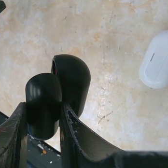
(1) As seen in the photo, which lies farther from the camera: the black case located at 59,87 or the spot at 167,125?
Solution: spot at 167,125
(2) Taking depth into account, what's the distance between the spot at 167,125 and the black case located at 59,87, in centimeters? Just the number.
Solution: 18.3
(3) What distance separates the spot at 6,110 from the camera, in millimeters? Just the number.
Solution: 468
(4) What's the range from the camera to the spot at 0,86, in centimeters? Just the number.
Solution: 47.9
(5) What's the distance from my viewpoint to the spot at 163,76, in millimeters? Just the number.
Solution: 241
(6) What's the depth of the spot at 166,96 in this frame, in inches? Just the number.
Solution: 10.4
